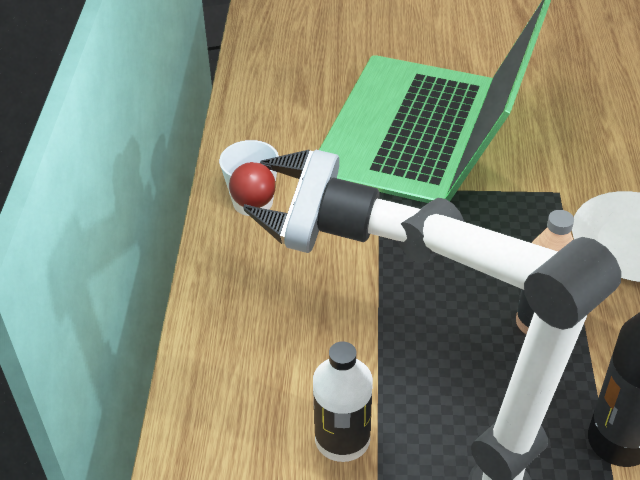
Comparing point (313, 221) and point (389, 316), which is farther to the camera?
point (389, 316)

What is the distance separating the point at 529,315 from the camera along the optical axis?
4.104 ft

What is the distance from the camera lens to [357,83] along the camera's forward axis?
165.0 centimetres

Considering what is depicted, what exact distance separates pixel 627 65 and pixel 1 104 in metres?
1.882

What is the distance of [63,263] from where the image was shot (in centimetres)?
107.0

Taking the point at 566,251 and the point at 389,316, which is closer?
the point at 566,251

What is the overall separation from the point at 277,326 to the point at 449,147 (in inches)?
17.16

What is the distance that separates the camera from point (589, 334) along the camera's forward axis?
1.276 m

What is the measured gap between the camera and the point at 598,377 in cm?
122.7

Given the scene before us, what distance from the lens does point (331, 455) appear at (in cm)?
114.3

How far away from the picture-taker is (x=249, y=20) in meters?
1.814

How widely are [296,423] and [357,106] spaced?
2.029 feet

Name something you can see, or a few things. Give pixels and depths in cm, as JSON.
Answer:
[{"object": "laptop", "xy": [425, 121], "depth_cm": 157.3}, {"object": "ball", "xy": [252, 185], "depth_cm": 114.6}]

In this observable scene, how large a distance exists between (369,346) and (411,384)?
0.080 meters

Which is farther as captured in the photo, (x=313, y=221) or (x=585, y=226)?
(x=585, y=226)

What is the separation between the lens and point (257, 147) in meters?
1.437

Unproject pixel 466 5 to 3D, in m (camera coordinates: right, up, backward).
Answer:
(0.278, 0.444, -1.838)

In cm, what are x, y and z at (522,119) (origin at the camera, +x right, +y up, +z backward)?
(33.3, 19.8, -159.4)
